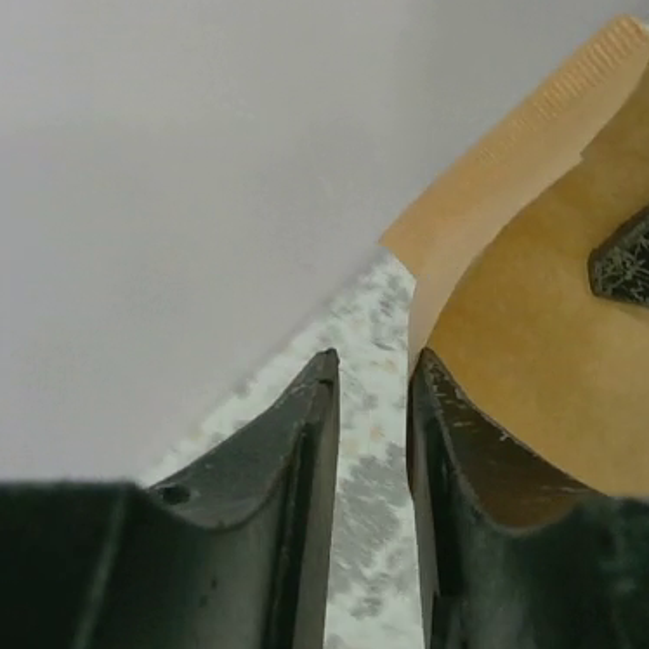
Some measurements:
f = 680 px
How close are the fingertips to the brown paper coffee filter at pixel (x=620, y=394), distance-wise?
7.8 cm
